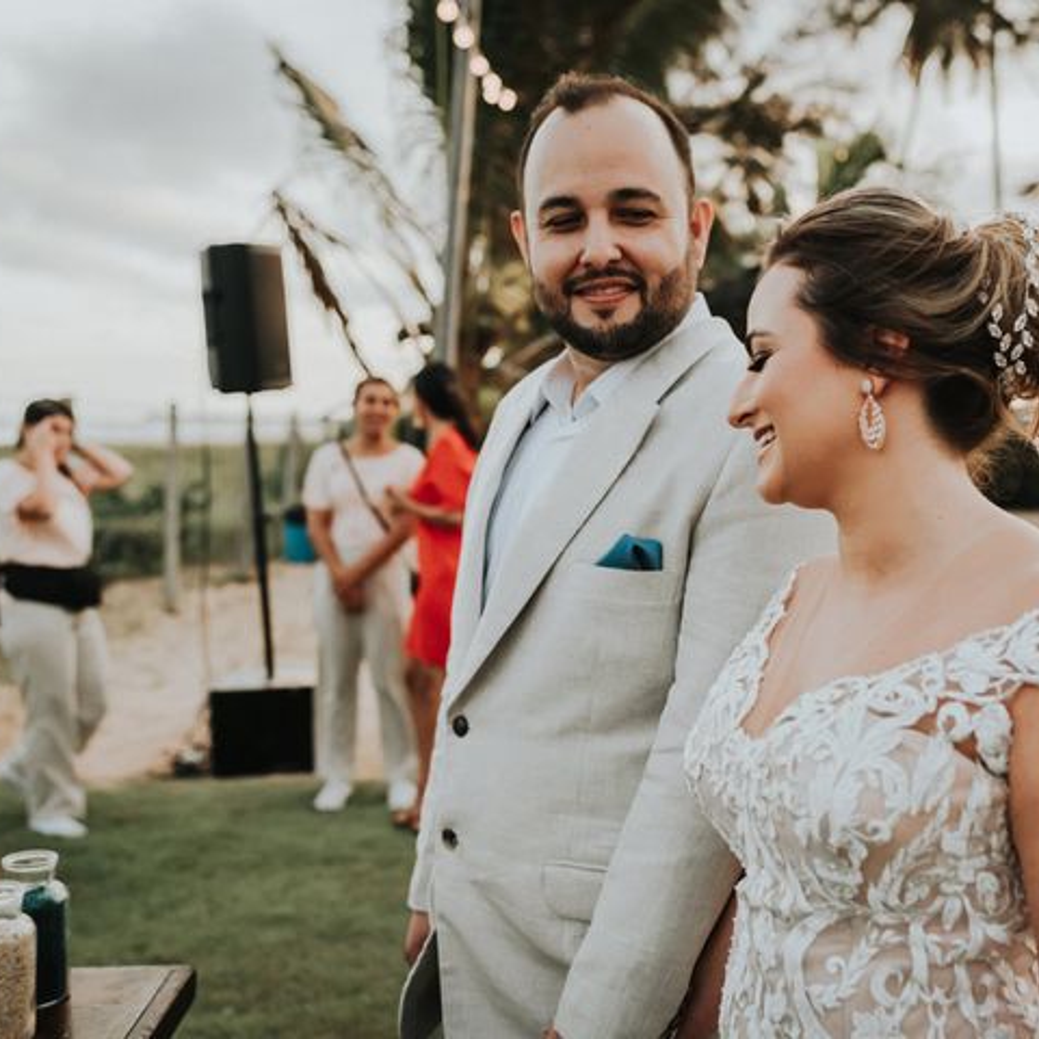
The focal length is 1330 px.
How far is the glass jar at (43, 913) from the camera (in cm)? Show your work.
Edges: (23, 850), (62, 1003)
Actual span ≈ 23.8 cm
Span in the image = sqrt((62 - 23)^2 + (1003 - 850)^2) = 158 px
Depth = focal length * actual span / span in the image = 1330 * 23.8 / 158 = 200.3 cm
